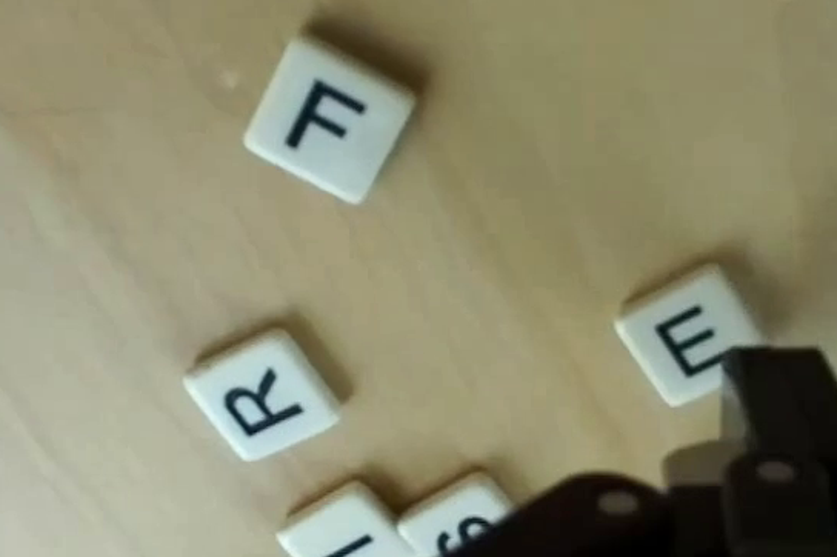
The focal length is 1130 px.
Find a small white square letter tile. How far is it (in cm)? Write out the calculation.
Location: (266, 402)
Endpoints: (231, 349), (294, 444)
Size in the image = sqrt((294 - 231)^2 + (444 - 349)^2) = 114 px
Physical size: about 1.9 cm
Distance = focal length * physical size / size in the image = 1130 * 1.9 / 114 = 18.8 cm
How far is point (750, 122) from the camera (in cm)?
16.4
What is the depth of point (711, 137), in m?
0.165
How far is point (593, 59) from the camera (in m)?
0.160
